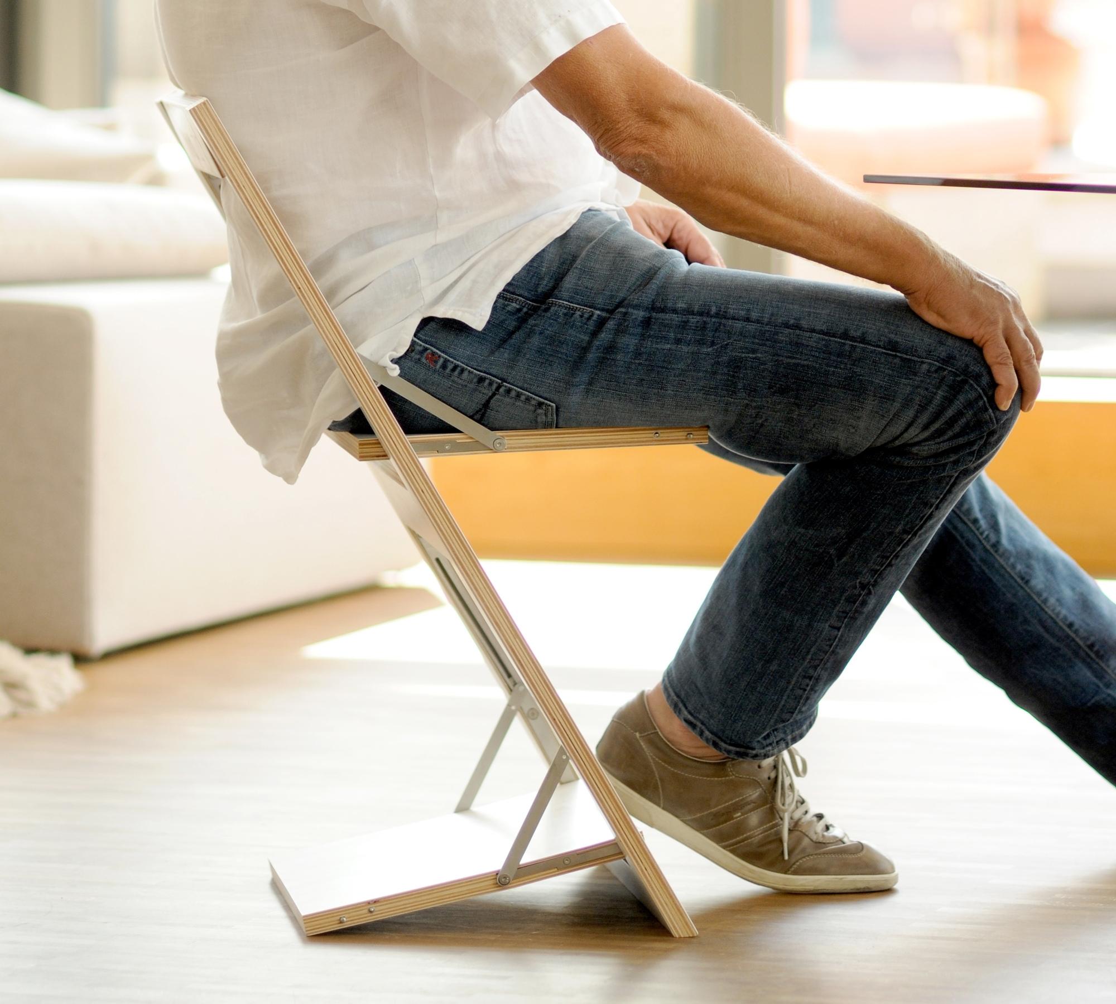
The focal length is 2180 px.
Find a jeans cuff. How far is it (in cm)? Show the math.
Position in the image: (732, 748)
Opposite edges: (667, 705), (800, 741)
Span in pixels = √((800 - 667)² + (741 - 705)²) = 138 px
Physical span ≈ 12.3 cm
Distance = focal length · physical span / span in pixels = 2180 · 12.3 / 138 = 194.3 cm
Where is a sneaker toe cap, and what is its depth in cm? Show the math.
Position in the image: (843, 861)
Opposite edges: (791, 865), (890, 860)
Span in pixels = √((890 - 791)² + (865 - 860)²) = 99 px
Physical span ≈ 9.1 cm
Distance = focal length · physical span / span in pixels = 2180 · 9.1 / 99 = 200.4 cm
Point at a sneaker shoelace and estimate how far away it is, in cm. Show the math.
Position in the image: (794, 799)
Opposite edges: (779, 753), (819, 834)
Span in pixels = √((819 - 779)² + (834 - 753)²) = 90 px
Physical span ≈ 8.3 cm
Distance = focal length · physical span / span in pixels = 2180 · 8.3 / 90 = 201.0 cm
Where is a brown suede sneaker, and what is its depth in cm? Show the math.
Position in the image: (735, 811)
Opposite edges: (599, 742), (889, 887)
Span in pixels = √((889 - 599)² + (887 - 742)²) = 324 px
Physical span ≈ 29.6 cm
Distance = focal length · physical span / span in pixels = 2180 · 29.6 / 324 = 199.2 cm
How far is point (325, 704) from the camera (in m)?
2.60
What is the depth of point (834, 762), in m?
2.38
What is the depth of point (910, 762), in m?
2.38
